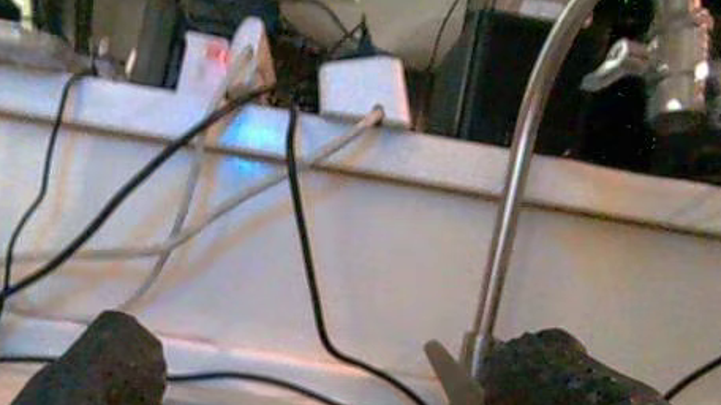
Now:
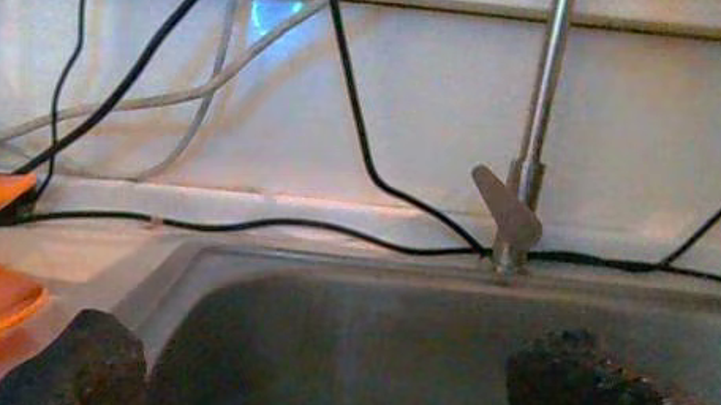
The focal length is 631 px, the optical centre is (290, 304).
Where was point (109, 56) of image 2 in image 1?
[72, 203]
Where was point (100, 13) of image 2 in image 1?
[68, 161]
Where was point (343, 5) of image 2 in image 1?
[305, 173]
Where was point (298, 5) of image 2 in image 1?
[261, 174]
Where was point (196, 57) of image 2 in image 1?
[158, 213]
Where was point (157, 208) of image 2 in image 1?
hidden
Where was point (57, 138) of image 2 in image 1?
[9, 283]
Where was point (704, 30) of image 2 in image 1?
[645, 221]
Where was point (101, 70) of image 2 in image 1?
[63, 216]
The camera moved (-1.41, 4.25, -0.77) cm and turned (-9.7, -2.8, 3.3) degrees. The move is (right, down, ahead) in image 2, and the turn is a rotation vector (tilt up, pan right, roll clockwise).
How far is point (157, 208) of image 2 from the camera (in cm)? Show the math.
Same point in image 1: hidden, so can't triangulate
Depth by eye ≈ 53.7 cm
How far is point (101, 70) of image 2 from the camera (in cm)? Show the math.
Same point in image 1: (63, 216)
Lens distortion: small
Corrected for the turn = (63, 216) rotated by (9.7, 2.8, -3.3) degrees = (82, 119)
Shift in y = 119 − 70 = 49 px
Pixels from centre = 119 − 304 = -185 px
Depth = (focal length × move down − pixels from centre × move ahead) ÷ shift = (631 × 4.25 − (-185) × (-0.77)) ÷ 49 = (2681.75 − 142.45) ÷ 49 = 2539.3 ÷ 49 = 51.8 cm
